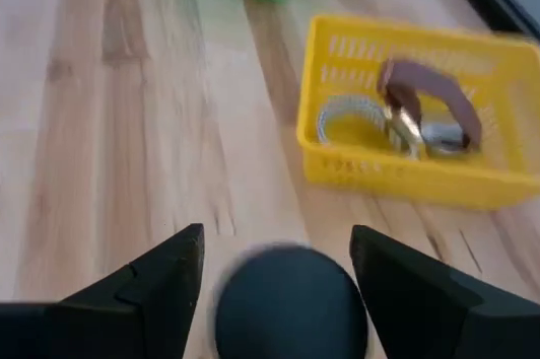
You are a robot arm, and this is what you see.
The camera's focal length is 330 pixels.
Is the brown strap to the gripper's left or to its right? Right
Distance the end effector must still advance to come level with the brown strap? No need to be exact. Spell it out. Twelve centimetres
